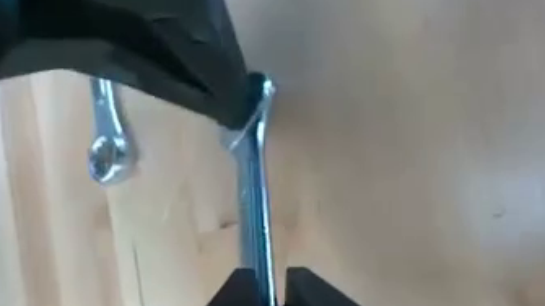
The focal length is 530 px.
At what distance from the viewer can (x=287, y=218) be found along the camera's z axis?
158 millimetres

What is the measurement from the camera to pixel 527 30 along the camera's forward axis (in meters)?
0.124

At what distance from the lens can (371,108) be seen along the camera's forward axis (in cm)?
14.5

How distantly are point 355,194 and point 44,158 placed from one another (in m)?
0.158

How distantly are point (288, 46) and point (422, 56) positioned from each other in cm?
4.2

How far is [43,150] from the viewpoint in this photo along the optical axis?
0.241 metres

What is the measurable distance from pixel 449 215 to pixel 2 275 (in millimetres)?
225

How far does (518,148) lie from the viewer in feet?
0.404

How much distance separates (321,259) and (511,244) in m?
0.051

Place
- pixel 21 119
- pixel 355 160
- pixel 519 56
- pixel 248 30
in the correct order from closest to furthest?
pixel 519 56 → pixel 355 160 → pixel 248 30 → pixel 21 119

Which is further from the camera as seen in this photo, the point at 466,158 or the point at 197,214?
the point at 197,214

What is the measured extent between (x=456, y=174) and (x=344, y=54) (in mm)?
46

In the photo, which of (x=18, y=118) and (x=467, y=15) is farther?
(x=18, y=118)

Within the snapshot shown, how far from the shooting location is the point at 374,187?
0.143 metres

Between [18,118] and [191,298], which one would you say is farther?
[18,118]

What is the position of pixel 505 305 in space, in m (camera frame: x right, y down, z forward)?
(0.053, 0.035, 0.121)

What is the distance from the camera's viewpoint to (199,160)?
18.1 cm

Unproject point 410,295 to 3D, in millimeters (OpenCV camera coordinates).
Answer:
(35, 36, 134)

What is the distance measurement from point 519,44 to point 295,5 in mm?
65

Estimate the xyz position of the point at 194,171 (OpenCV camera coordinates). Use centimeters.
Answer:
(-2.7, 0.7, 18.3)

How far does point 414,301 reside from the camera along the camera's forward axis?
0.439ft

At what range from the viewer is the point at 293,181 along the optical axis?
0.519ft

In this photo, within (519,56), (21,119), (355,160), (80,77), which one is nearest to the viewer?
(519,56)
